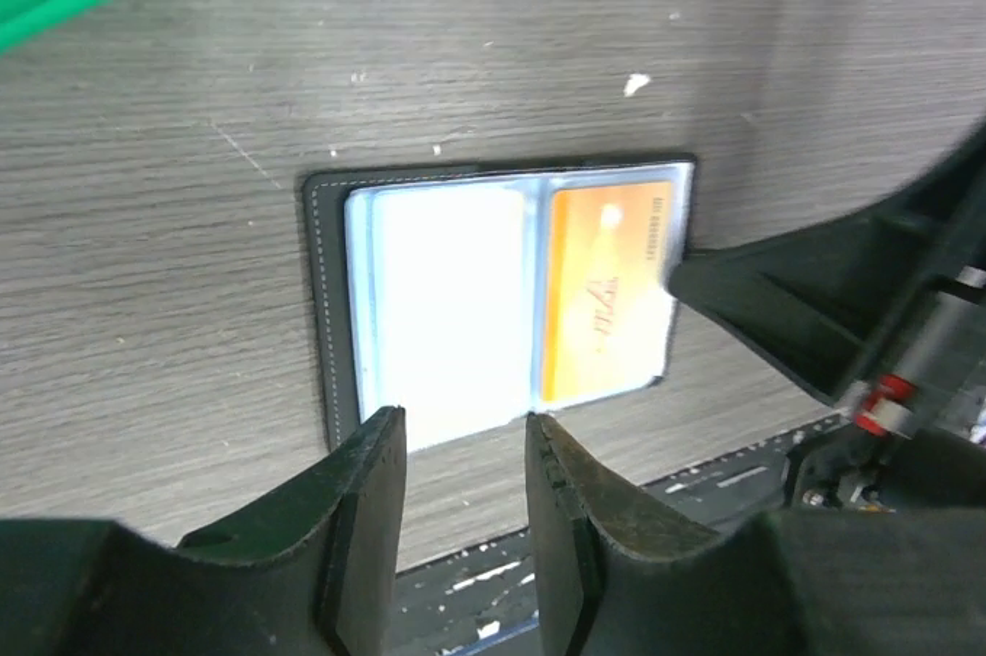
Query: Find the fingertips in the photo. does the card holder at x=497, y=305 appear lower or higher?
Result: The card holder at x=497, y=305 is higher in the photo.
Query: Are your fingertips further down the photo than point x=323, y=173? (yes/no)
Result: Yes.
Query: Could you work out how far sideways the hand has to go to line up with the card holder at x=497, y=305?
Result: It's 11 millimeters right.
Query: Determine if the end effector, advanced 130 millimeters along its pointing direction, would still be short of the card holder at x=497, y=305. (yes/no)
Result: No.
